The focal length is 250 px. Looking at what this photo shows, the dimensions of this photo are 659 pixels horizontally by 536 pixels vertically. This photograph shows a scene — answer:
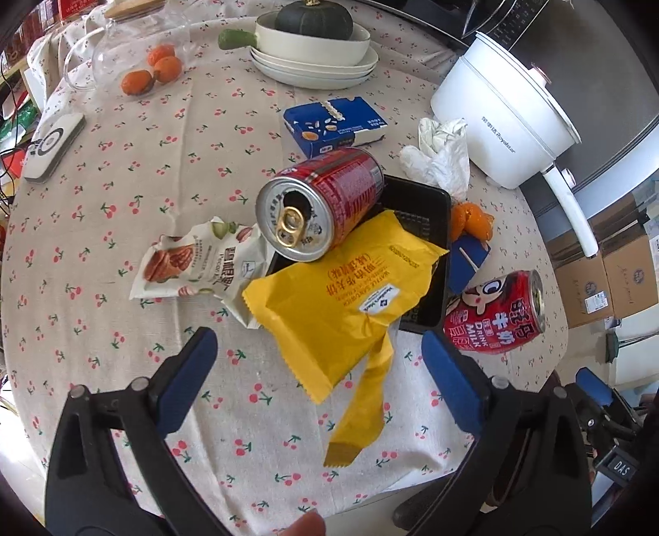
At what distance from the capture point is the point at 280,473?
0.421 ft

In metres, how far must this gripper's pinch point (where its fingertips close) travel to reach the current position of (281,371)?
0.05

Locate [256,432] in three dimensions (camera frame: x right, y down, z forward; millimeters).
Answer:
(-42, 115, 137)

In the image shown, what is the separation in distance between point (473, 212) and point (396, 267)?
0.11 m

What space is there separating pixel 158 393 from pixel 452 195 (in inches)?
9.86

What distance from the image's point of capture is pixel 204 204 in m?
0.18

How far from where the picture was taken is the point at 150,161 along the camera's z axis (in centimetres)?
17.8

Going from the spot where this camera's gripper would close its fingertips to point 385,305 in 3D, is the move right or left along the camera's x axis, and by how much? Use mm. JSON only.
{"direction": "right", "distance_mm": 34}

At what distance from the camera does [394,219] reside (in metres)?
0.17

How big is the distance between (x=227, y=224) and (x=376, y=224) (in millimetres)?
106

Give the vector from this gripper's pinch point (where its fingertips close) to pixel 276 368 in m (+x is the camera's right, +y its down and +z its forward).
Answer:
(-0.028, 0.038, 0.027)

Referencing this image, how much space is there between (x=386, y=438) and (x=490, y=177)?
0.36m

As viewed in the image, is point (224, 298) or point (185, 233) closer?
point (224, 298)

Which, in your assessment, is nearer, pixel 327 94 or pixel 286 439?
pixel 286 439

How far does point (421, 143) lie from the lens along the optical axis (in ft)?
0.87

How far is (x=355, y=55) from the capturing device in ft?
0.73

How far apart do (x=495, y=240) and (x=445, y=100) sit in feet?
0.71

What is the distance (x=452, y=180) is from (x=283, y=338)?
0.656 feet

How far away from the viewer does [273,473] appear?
0.13m

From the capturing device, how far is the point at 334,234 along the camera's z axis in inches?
4.75

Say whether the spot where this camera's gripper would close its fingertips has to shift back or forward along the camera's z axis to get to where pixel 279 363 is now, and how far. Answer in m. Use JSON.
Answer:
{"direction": "forward", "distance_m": 0.029}

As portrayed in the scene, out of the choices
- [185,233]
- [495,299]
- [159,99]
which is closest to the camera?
[495,299]

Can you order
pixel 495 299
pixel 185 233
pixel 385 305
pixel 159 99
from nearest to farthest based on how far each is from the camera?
pixel 385 305
pixel 495 299
pixel 185 233
pixel 159 99

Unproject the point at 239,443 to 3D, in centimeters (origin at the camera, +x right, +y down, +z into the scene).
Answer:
(-5.3, 12.2, 13.1)

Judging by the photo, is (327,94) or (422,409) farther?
(327,94)

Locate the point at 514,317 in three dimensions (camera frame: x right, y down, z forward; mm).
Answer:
(129, 38, 127)

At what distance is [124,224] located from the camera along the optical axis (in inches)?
6.12
